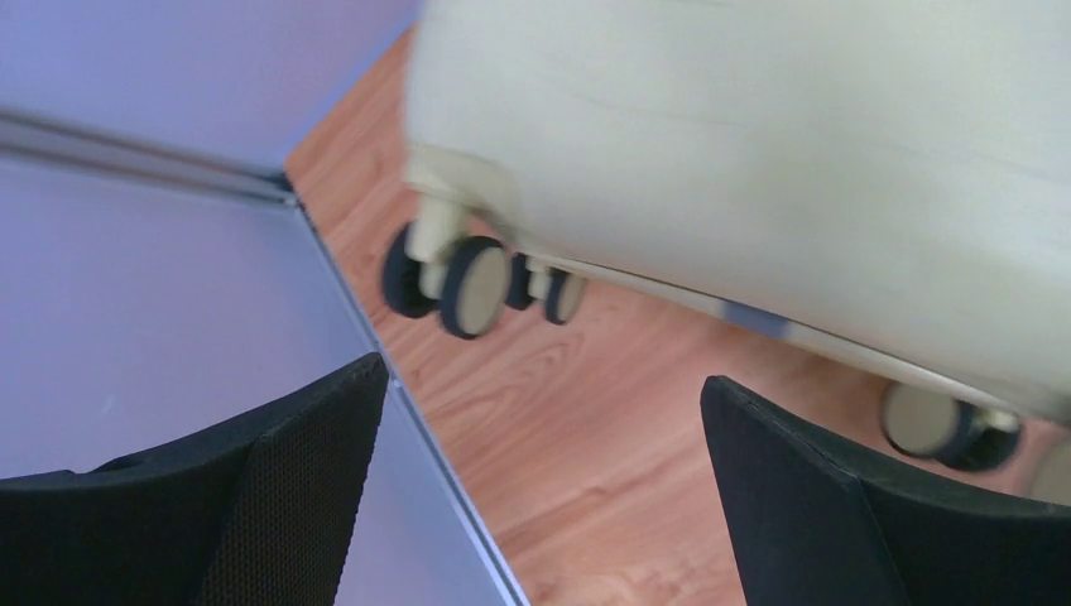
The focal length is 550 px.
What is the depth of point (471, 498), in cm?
49.7
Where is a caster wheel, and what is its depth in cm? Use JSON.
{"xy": [478, 270], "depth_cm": 26.0}
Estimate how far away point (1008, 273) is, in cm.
16.5
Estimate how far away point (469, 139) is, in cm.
22.9
